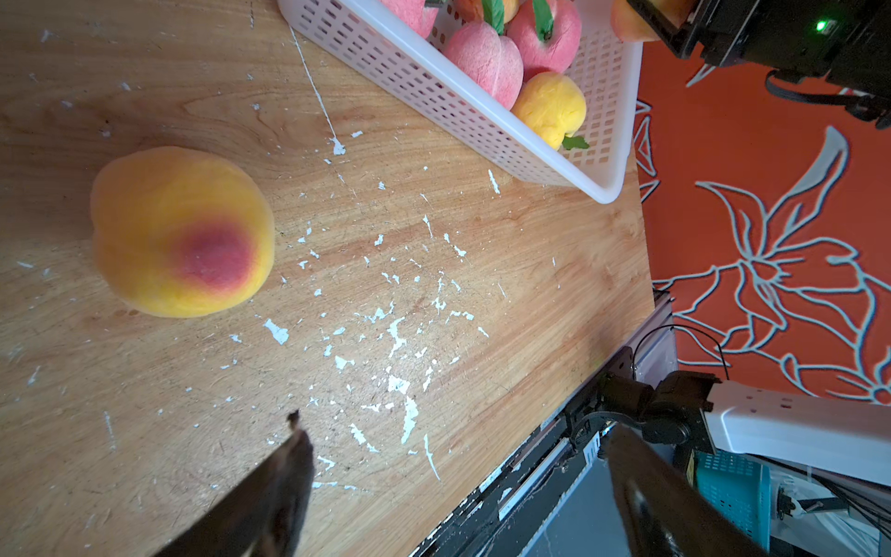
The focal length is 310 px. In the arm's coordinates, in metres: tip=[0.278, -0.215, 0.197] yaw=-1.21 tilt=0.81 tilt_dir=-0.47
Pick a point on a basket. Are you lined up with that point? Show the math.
Basket: pixel (608, 64)
Spot straight below the gripper: (307, 349)
Error right in the picture ~ 0.287 m
Error up in the picture ~ 0.273 m
Picture right, in the arm's axes = (cos(yaw), sin(yaw)) = (cos(-1.21), sin(-1.21)) = (0.353, -0.936)
Picture up, in the arm's axes = (-sin(yaw), cos(yaw)) = (0.936, 0.353)
Move = error right * picture right + error up * picture up = 0.287 * (0.353, -0.936) + 0.273 * (0.936, 0.353) = (0.357, -0.172) m
Goal = tip + move = (0.278, -0.215) + (0.357, -0.172) = (0.635, -0.387) m
Distance to move = sqrt(0.357**2 + (-0.172)**2) = 0.396 m
Lined up (within 0.02 m)? 0.396 >= 0.02, so no
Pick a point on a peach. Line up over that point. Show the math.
Peach: pixel (184, 229)
Spot straight below the gripper: (307, 349)
Error right in the picture ~ -0.069 m
Error up in the picture ~ 0.069 m
Picture right, in the arm's axes = (cos(yaw), sin(yaw)) = (cos(-1.21), sin(-1.21)) = (0.353, -0.936)
Picture up, in the arm's axes = (-sin(yaw), cos(yaw)) = (0.936, 0.353)
Move = error right * picture right + error up * picture up = -0.069 * (0.353, -0.936) + 0.069 * (0.936, 0.353) = (0.040, 0.089) m
Goal = tip + move = (0.278, -0.215) + (0.040, 0.089) = (0.318, -0.126) m
Distance to move = sqrt(0.040**2 + 0.089**2) = 0.098 m
Already lined up (within 0.02 m)? 0.098 >= 0.02, so no
